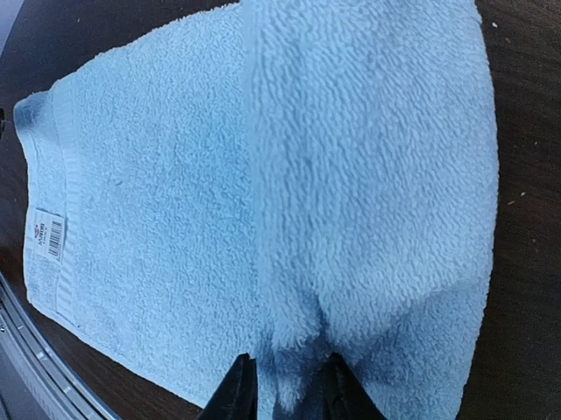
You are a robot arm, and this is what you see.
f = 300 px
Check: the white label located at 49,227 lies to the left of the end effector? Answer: Yes.
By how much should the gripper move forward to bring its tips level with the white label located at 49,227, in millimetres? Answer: 75 millimetres.
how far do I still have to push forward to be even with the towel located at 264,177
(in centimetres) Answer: 1.8 centimetres.
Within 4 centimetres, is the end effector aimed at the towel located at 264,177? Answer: No.
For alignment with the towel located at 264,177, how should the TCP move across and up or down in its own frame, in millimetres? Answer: 8 millimetres left, then 61 millimetres up.
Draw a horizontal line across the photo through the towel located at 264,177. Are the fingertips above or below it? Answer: Below.
